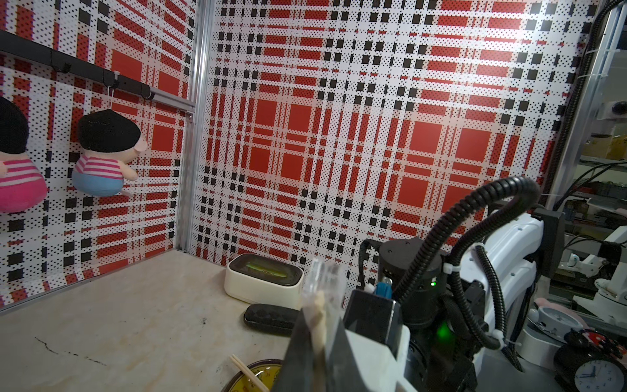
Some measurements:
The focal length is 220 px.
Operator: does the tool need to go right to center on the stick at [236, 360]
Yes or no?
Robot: no
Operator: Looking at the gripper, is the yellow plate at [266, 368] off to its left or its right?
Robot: left
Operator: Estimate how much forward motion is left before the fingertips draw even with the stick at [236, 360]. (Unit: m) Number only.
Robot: 0.153
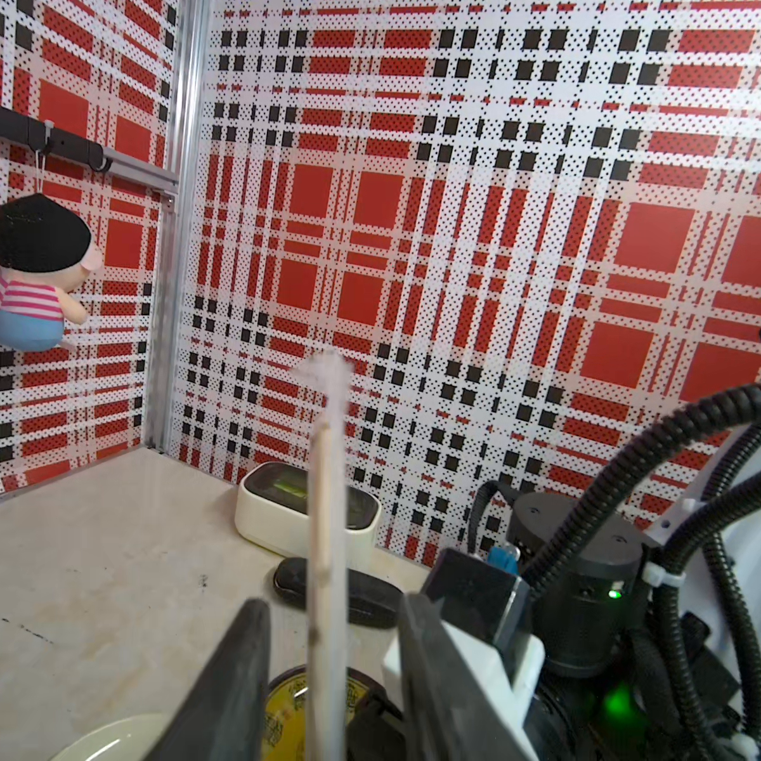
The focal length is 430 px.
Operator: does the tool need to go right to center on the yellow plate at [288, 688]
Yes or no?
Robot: no
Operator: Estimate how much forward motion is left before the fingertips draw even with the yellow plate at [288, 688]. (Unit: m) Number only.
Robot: 0.165
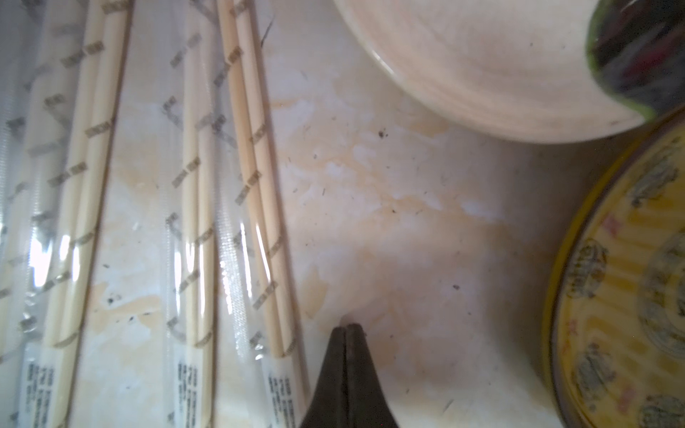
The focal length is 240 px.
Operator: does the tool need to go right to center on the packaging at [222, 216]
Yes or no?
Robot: no
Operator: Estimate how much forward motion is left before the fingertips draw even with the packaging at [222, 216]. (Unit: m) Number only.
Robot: 0.019
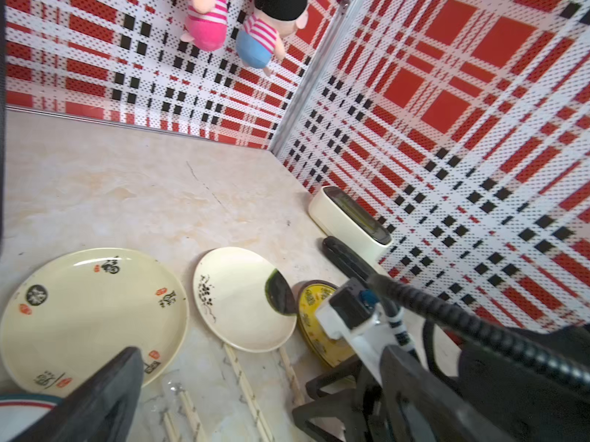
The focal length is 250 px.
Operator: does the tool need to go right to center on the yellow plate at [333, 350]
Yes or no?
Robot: yes
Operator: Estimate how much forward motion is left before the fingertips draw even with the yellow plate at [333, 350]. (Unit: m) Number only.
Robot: 0.172
